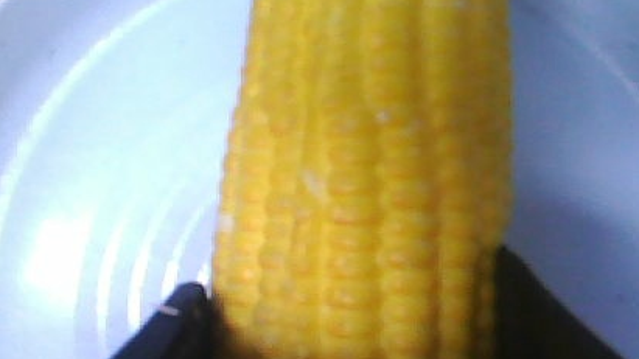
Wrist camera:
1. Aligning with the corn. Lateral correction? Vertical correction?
right by 0.0 inches / up by 1.0 inches
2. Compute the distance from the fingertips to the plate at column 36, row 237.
3.3 inches
